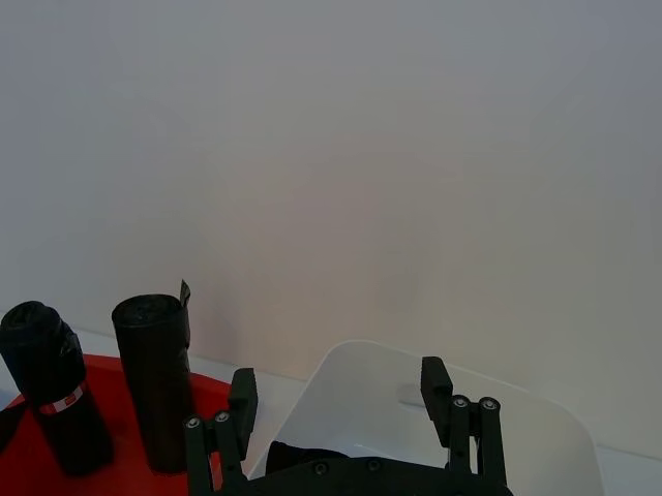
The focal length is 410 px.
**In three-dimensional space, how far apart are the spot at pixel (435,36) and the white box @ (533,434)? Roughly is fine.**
0.30 m

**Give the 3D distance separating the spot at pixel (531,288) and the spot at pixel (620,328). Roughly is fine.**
I'd say 0.08 m.

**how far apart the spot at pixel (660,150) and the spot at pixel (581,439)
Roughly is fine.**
My estimate is 0.20 m.

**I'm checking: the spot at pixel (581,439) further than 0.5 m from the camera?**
No

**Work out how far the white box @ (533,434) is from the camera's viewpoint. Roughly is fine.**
Estimated at 0.31 m.

